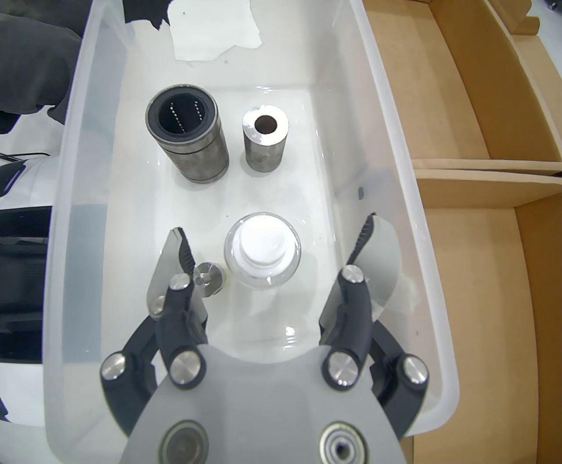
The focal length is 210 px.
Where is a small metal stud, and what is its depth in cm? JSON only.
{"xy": [210, 277], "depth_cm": 14.9}
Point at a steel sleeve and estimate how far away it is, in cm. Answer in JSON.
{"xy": [264, 141], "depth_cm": 16.9}
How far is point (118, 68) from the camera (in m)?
0.159
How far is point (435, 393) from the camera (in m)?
0.096
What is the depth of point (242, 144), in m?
0.224
